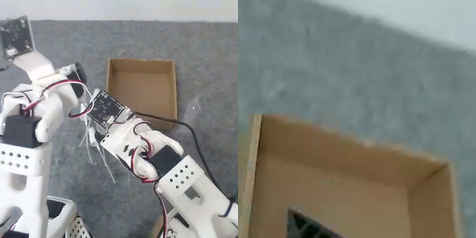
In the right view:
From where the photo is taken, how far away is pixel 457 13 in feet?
2.012

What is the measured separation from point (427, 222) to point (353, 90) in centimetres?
15.6

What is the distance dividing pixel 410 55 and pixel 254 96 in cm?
20.1

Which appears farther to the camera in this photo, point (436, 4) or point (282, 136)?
point (436, 4)

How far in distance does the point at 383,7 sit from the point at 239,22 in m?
0.177

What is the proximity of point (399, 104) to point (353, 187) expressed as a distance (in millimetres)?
119

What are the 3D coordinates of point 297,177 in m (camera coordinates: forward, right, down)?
(0.449, -0.052, 0.051)

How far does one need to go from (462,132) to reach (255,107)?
0.226 metres

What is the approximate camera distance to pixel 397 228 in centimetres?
46.3

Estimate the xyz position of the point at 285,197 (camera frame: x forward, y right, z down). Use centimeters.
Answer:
(43.2, -6.1, 6.7)

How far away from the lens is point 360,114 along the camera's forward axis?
20.19 inches

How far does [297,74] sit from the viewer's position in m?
0.507

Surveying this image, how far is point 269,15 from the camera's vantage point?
0.534 m

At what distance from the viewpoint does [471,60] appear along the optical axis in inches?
24.45

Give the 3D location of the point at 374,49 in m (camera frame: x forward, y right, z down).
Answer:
(0.572, 0.018, -0.074)

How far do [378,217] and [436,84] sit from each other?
18.9cm

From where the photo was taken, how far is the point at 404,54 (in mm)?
586

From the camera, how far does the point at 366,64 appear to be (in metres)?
0.556

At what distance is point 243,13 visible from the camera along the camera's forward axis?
1.711 feet
